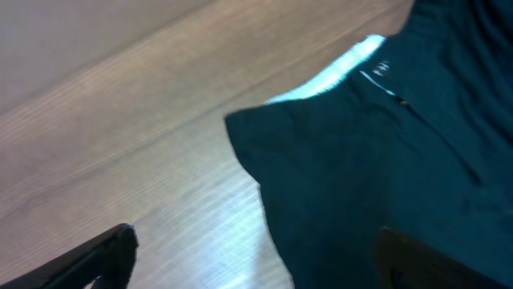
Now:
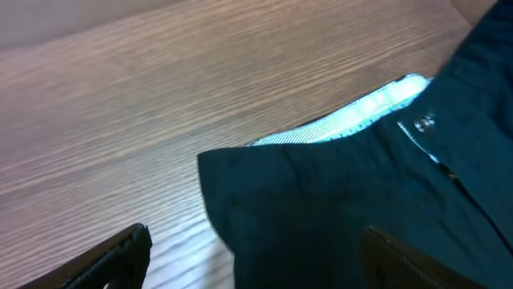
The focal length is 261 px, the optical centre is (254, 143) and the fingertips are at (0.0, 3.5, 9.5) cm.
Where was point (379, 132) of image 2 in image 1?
[350, 81]
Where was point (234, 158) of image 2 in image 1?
[248, 115]
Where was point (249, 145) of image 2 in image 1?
[260, 106]
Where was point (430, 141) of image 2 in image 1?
[387, 81]
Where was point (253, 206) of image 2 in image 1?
[266, 145]
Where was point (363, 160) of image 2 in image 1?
[340, 103]
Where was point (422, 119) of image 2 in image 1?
[378, 65]
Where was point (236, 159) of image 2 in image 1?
[249, 116]
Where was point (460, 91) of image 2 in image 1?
[412, 41]
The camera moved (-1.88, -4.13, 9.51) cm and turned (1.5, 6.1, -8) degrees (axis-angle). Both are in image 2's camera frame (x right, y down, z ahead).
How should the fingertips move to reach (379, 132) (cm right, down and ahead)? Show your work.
Same point in image 1: (350, 81)
Lens distortion: small
Corrected for the turn = (350, 81) rotated by (-1.5, -6.1, 8) degrees = (326, 102)
Parallax in x = 326 − 379 = -53 px
Pixels from centre = 326 − 254 = 72 px
Depth = (focal length × move right − pixels from centre × move ahead) ÷ parallax = (261 × (-1.88) − 72 × 9.51) ÷ (-53) = (-490.68 − 684.72) ÷ (-53) = -1175.4 ÷ (-53) = 22.2 cm
Right of the camera = (x − centre x) × depth ÷ focal length = (379 − 254) × 22.2 ÷ 261 = 10.6 cm
Down from the camera = (y − centre y) × depth ÷ focal length = (132 − 143) × 22.2 ÷ 261 = -0.9 cm
Offset = (right, down, depth) − fingertips = (10.6, -0.9, 22.2) − (0.0, 3.5, 9.5) = (10.6, -4.4, 12.7) cm
Between the fingers? no
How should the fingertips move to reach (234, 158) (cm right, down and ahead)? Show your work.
Same point in image 1: (248, 115)
Lens distortion: small
Corrected for the turn = (248, 115) rotated by (-1.5, -6.1, 8) degrees = (224, 119)
Parallax in y = 119 − 158 = -39 px
Pixels from centre = 119 − 143 = -24 px
Depth = (focal length × move down − pixels from centre × move ahead) ÷ parallax = (261 × (-4.13) − (-24) × 9.51) ÷ (-39) = (-1077.93 − (-228.24)) ÷ (-39) = -849.69 ÷ (-39) = 21.8 cm
Right of the camera = (x − centre x) × depth ÷ focal length = (234 − 254) × 21.8 ÷ 261 = -1.7 cm
Down from the camera = (y − centre y) × depth ÷ focal length = (158 − 143) × 21.8 ÷ 261 = 1.3 cm
Offset = (right, down, depth) − fingertips = (-1.7, 1.3, 21.8) − (0.0, 3.5, 9.5) = (-1.7, -2.2, 12.3) cm
Between the fingers? no
